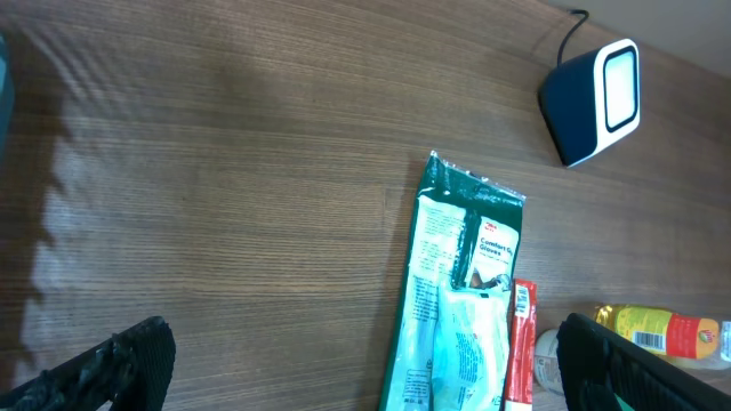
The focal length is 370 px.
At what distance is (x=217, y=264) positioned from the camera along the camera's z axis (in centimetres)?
28.6

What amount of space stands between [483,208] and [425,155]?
3.16 inches

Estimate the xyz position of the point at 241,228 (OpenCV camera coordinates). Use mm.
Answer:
(-100, 18, 297)

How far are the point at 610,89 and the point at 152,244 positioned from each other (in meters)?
0.461

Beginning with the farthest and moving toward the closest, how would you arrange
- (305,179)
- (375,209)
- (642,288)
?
(642,288) → (375,209) → (305,179)

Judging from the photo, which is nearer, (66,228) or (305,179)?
(66,228)

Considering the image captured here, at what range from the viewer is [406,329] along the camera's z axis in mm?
322

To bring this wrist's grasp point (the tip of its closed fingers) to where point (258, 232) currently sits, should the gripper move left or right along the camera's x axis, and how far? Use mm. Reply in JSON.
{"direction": "left", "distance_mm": 87}

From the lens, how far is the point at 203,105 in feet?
0.980

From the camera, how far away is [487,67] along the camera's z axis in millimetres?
428

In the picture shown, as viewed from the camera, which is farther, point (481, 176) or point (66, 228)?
point (481, 176)

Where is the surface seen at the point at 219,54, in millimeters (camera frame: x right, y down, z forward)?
(-123, -128, 310)

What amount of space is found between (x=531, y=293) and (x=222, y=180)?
1.093 feet

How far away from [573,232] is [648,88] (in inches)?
11.50

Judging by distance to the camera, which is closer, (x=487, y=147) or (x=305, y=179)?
(x=305, y=179)

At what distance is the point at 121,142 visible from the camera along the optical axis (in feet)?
0.892

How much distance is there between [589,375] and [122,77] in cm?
33.5

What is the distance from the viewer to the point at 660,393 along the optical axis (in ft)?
0.202

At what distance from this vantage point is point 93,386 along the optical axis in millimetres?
68

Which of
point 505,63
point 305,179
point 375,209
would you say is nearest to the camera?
point 305,179

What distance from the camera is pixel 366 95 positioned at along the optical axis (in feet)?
1.180

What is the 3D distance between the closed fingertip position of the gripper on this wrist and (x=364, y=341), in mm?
243

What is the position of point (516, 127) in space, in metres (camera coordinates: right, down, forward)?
(0.176, -0.093, 0.433)

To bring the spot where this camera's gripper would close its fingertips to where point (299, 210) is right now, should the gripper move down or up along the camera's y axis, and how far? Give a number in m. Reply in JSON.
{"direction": "up", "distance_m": 0.030}

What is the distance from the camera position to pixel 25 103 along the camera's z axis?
252 mm

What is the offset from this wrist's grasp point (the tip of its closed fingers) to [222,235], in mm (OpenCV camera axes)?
(-112, -11, 195)

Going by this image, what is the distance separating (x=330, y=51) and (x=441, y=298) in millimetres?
252
